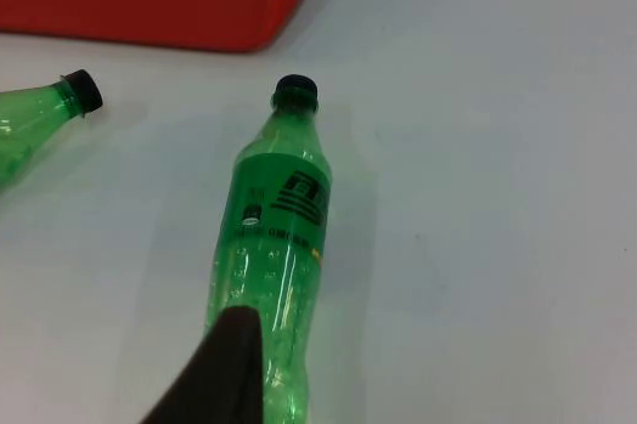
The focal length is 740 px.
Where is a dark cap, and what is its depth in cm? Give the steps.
Position in the image: (85, 90)
Endpoints: (74, 72), (94, 110)
Span in pixels = sqrt((94 - 74)**2 + (110 - 72)**2) = 43 px
Actual span ~ 2.8 cm
Depth = focal length * actual span / span in pixels = 740 * 2.8 / 43 = 48.2 cm
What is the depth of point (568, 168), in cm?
49.5
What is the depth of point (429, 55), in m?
0.57
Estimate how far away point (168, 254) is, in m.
0.46
